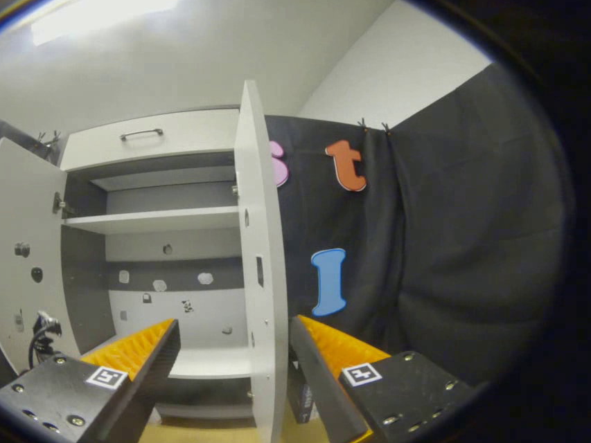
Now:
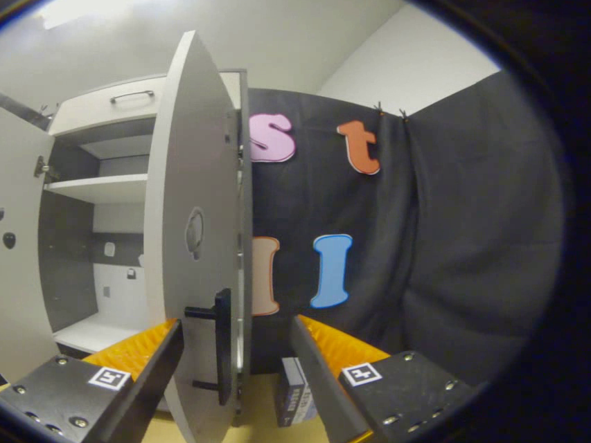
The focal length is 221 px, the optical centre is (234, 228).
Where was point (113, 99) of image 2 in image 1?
[124, 136]
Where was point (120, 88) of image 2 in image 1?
[128, 124]
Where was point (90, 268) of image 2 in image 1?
[106, 294]
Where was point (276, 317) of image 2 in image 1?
hidden
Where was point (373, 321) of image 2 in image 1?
[372, 323]
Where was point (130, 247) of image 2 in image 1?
[143, 274]
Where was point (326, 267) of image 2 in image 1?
[324, 279]
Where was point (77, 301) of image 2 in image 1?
[98, 325]
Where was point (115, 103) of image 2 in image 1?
[125, 141]
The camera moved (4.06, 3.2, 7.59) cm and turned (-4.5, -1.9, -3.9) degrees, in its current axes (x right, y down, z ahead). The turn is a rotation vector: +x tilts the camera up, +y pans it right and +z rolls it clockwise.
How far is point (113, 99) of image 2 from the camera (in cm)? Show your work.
Match in image 1: (124, 136)
Lens distortion: too large to triangulate
Depth ~ 41.1 cm
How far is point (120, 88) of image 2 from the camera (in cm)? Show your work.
Match in image 1: (128, 124)
Lens distortion: too large to triangulate
Depth ~ 42.8 cm
